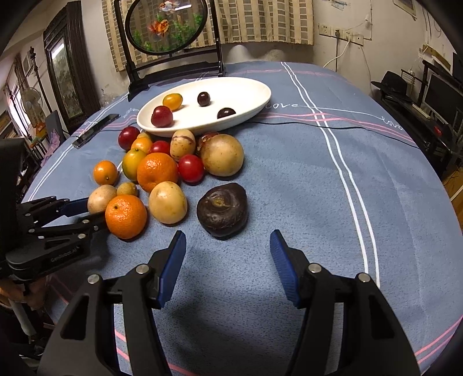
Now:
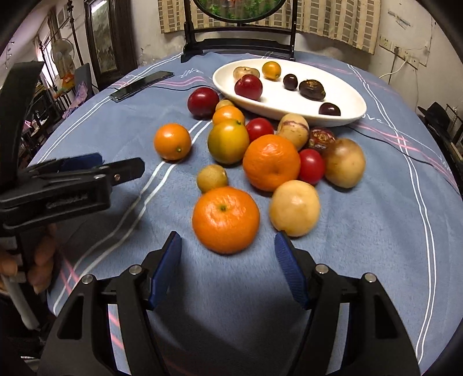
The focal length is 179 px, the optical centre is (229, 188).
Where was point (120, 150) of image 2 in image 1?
[78, 186]
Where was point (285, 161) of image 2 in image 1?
[158, 170]
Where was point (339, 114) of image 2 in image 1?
[233, 115]
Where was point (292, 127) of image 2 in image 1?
[175, 141]
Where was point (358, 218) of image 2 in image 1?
hidden
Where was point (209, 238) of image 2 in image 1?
[111, 228]
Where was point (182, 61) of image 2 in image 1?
[129, 99]
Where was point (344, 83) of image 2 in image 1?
[257, 83]
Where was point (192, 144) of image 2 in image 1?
[121, 172]
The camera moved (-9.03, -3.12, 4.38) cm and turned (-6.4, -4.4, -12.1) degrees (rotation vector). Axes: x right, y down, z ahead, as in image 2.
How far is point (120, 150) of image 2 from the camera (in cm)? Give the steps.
Match in image 1: (78, 186)
Lens distortion: too large to triangulate
Depth by eye ≈ 19.0 cm
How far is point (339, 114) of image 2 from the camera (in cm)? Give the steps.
Match in image 1: (233, 115)
Lens distortion: too large to triangulate
Depth by eye ≈ 17.9 cm
